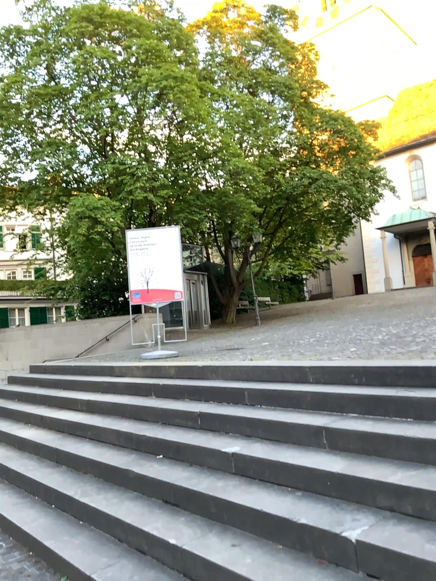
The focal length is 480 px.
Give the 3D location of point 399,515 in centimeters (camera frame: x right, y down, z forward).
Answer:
(87, 110, 229)

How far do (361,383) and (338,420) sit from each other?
0.43 meters

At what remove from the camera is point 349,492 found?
99.4 inches

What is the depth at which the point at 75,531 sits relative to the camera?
329 cm

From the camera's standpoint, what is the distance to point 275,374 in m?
4.12

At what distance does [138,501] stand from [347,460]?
4.88 ft

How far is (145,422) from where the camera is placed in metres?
4.38

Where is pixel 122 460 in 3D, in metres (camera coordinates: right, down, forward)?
(-0.76, 1.43, 3.89)

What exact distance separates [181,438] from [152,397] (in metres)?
1.13

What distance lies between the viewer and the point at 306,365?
389cm

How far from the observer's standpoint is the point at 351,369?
3.59m

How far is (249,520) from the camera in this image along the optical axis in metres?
2.63

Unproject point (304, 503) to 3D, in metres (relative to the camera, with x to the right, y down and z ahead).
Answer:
(0.46, 1.16, 2.55)

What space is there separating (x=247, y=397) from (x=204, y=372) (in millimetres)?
808

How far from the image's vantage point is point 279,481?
2.88 m

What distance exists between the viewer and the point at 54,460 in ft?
14.4
